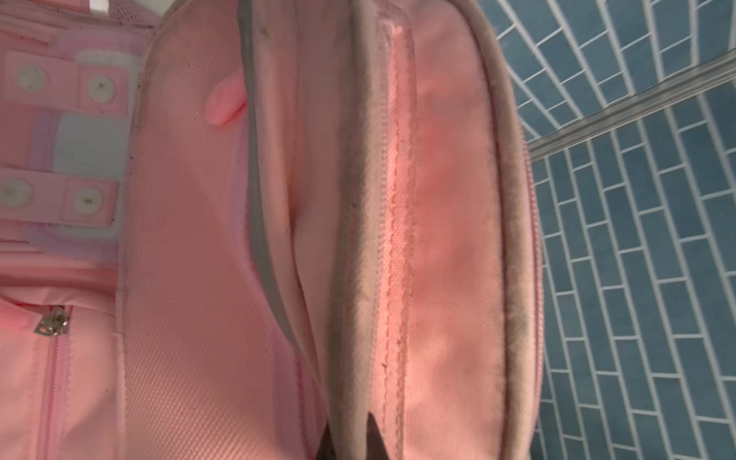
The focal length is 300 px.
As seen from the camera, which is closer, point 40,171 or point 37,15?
point 40,171

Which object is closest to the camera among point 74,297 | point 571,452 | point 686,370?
point 74,297

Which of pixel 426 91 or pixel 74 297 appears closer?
pixel 426 91

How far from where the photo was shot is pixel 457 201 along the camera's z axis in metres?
0.08

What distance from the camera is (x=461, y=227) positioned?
7.9cm

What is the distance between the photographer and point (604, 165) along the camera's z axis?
68.6 cm

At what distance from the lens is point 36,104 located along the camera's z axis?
17.6cm

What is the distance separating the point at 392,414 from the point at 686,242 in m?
0.75

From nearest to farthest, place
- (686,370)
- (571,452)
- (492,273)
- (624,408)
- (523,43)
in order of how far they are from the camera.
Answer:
(492,273)
(523,43)
(686,370)
(624,408)
(571,452)

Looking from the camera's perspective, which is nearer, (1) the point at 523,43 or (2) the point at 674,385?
(1) the point at 523,43

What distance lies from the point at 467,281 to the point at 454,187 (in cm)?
2.3

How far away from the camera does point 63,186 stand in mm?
169

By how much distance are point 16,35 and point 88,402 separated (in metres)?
0.22

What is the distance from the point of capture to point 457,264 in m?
0.08

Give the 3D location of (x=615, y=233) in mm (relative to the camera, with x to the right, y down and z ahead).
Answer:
(503, 10, 652)

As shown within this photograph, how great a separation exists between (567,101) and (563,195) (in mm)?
196

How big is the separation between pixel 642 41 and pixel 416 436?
0.69m

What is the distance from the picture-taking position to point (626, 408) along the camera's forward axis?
591 mm

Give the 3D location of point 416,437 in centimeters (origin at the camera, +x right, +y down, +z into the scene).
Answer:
(1.4, 5.6, 8.3)

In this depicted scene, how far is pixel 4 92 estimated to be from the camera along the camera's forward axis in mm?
173

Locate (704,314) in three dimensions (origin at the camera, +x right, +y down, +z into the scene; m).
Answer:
(0.577, 0.138, 0.549)

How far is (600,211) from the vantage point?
67.6 centimetres

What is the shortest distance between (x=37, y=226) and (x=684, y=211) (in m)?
0.88
